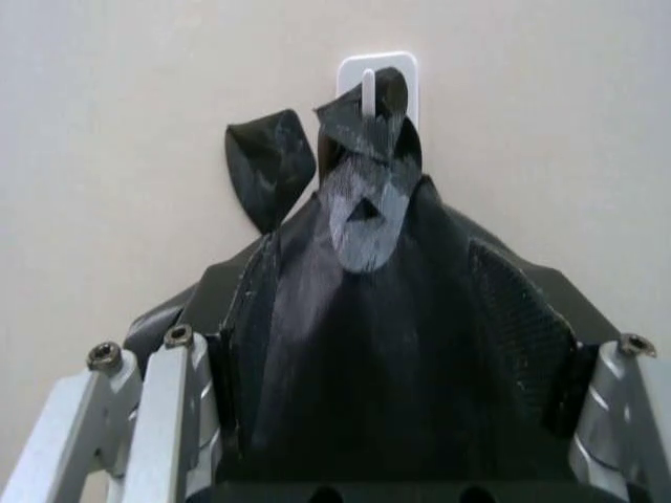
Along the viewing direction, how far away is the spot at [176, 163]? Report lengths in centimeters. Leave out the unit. 23.4
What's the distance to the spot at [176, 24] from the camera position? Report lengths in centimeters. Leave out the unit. 23.9
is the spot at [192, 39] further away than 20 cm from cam yes
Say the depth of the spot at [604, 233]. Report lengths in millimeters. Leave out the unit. 167
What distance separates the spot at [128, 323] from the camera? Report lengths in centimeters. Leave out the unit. 23.4
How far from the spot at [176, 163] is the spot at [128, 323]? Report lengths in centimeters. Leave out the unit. 8.9
